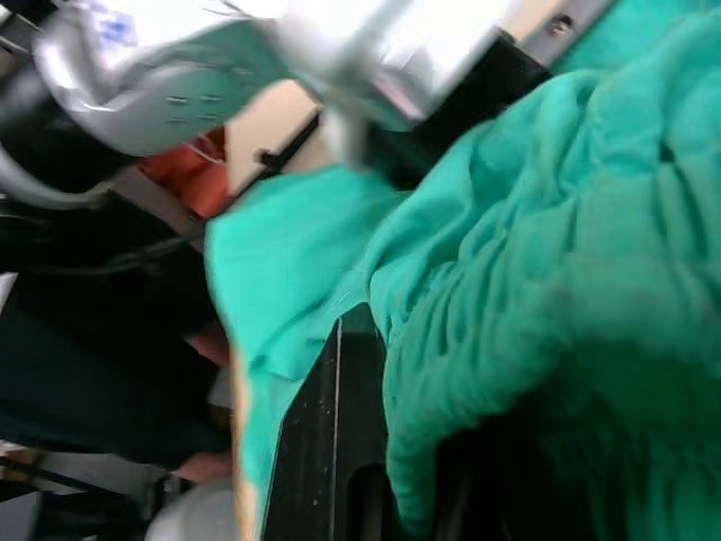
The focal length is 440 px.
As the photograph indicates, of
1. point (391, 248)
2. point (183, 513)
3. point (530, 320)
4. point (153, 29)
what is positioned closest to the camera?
point (530, 320)

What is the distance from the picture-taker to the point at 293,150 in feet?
0.97

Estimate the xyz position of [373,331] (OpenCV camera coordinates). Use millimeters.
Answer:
(2, 11, 77)

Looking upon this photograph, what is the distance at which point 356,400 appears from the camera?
6.4 centimetres

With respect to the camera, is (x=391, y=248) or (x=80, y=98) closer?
(x=391, y=248)

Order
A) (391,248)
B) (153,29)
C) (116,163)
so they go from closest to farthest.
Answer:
(391,248), (153,29), (116,163)

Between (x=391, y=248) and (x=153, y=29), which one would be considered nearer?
(x=391, y=248)

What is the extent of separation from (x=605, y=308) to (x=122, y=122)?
0.561 feet

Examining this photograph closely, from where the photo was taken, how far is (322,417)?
0.07 metres

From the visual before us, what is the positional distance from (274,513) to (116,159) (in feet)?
0.59

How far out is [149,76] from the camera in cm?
14.6

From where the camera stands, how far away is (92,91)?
0.15 meters

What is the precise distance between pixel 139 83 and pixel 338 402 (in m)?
0.14

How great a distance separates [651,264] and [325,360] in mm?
51

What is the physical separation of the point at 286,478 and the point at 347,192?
11.3 cm

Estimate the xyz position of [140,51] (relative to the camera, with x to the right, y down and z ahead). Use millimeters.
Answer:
(-72, -70, 139)

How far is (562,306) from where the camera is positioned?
61 millimetres

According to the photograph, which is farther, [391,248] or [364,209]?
[364,209]

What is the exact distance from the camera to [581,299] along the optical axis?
0.06 meters

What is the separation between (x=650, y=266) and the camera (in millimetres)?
61

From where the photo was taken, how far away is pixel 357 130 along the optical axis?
13.8cm

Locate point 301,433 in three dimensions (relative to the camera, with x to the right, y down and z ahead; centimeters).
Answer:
(-0.9, 2.5, 6.6)

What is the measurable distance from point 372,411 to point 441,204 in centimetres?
4.5
